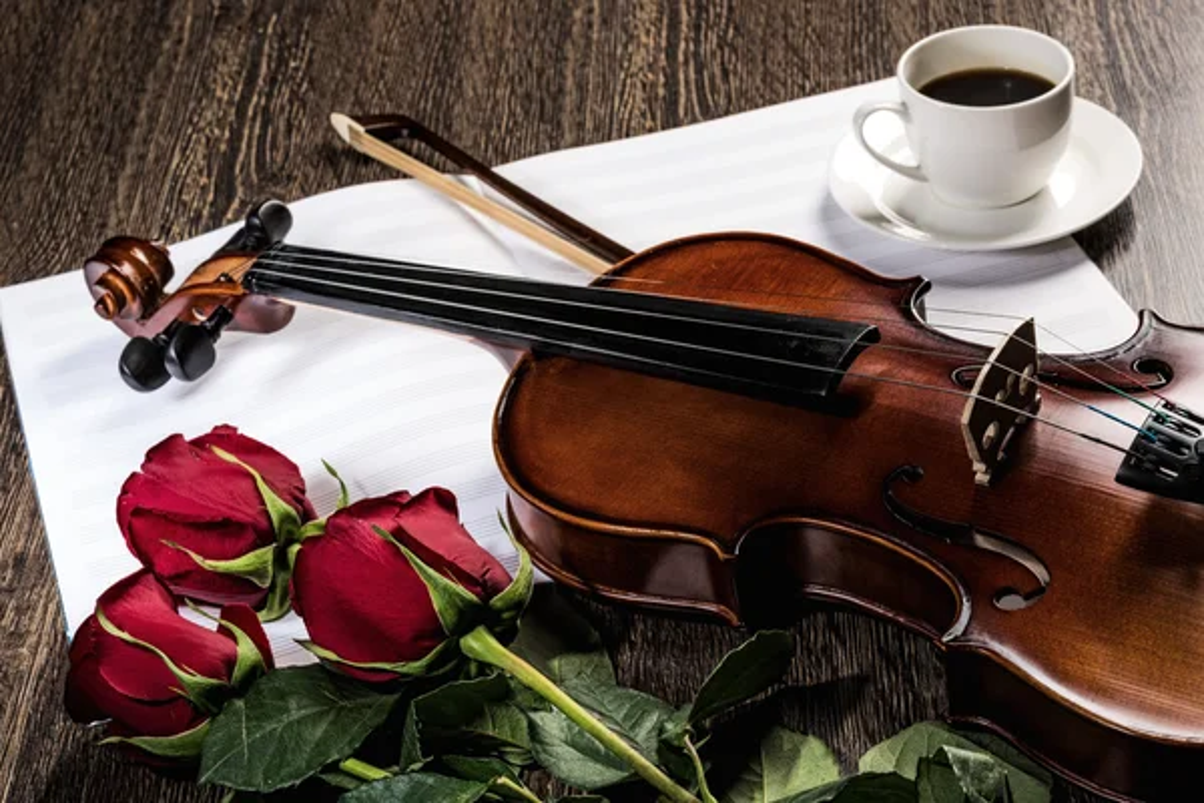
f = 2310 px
Which is farther away in this picture, the violin bridge or the violin bow? Tell me briefly.
Answer:
I think the violin bow.
Determine the distance from the point at <532, 338> to the white coffee cup at pixel <980, 131>. Tell me briefly.
Answer:
Straight line: 20.8 centimeters.
The white saucer is how far from the camera? Tell me briefly.
Answer:
I'd say 97.4 centimeters.
Tell me the distance between the camera and the tuning peg at pixel <195, 346>. Tell me briefly.
Answer:
That's 97.9 centimeters.
